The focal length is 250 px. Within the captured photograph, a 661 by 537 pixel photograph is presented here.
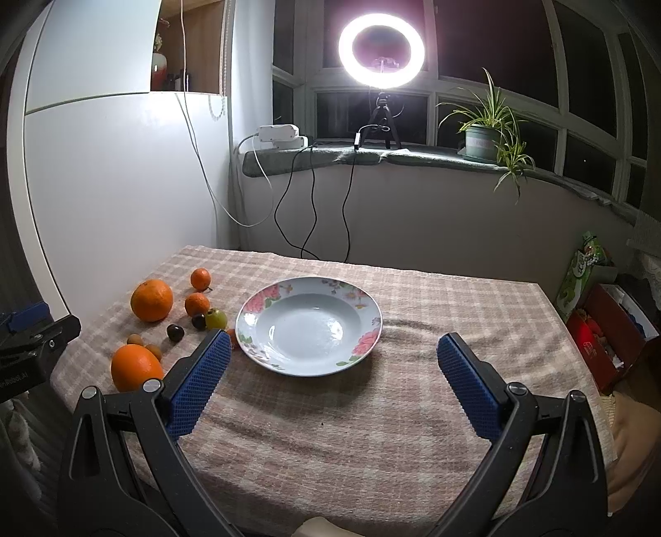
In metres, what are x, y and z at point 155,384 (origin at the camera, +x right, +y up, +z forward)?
(-0.058, -0.041, 0.062)

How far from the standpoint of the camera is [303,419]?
0.680ft

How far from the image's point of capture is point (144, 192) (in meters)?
0.431

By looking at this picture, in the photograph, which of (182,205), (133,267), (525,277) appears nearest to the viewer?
(133,267)

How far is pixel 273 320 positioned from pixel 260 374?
8.7 centimetres

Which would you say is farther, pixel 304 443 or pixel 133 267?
pixel 133 267

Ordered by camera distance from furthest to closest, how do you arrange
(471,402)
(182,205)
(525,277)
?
(525,277) > (182,205) > (471,402)

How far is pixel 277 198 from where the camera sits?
28.76 inches

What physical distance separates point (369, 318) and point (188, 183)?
564mm

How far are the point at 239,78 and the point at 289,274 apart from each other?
0.688m

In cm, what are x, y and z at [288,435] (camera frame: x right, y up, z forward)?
(-4.0, -16.0, 19.2)

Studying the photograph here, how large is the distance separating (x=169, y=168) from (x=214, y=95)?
275 millimetres

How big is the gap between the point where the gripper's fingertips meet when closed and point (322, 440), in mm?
138

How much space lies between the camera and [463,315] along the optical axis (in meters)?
0.341

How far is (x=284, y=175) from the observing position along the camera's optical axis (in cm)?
69.7

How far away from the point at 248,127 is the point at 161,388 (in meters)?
0.900

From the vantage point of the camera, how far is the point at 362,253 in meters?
0.764

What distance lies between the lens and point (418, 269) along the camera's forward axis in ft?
2.443

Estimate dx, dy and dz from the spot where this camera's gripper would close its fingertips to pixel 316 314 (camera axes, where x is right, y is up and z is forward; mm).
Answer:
(-23, -37, 217)

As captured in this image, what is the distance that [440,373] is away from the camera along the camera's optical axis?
0.829 feet

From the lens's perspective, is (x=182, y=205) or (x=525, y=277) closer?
(x=182, y=205)

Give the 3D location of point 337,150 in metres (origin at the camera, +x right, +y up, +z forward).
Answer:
(0.015, 0.299, 0.647)

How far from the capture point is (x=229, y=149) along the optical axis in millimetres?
706

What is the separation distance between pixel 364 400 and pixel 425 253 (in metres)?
0.570

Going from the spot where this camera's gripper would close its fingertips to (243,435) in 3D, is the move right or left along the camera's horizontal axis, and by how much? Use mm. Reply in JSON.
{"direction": "left", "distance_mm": 84}

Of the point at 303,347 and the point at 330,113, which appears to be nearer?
the point at 303,347

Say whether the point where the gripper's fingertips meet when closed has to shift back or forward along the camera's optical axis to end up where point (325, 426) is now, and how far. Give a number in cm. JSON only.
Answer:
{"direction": "forward", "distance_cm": 7.2}
